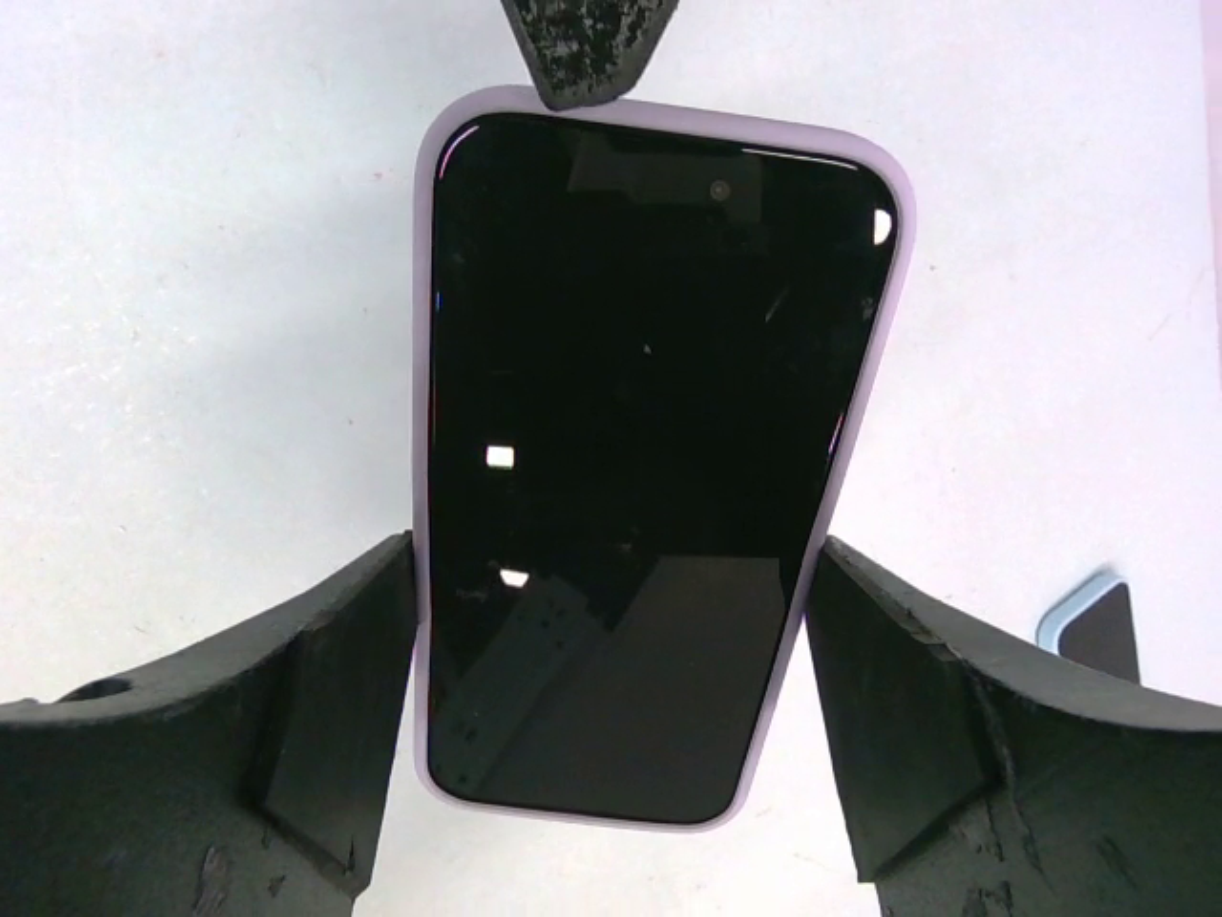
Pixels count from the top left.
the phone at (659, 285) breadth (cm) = 7.3
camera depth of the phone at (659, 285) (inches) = 4.5
